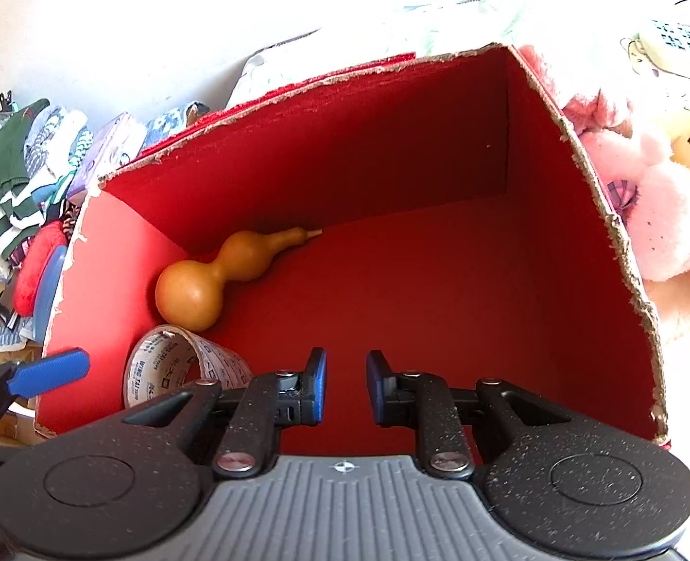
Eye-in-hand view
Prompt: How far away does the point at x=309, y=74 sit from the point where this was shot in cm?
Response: 41.1

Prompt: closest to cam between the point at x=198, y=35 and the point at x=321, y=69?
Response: point at x=321, y=69

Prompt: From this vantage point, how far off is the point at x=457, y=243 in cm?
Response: 25.5

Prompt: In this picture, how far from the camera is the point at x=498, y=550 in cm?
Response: 3.7

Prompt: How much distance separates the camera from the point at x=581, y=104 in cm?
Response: 16.9

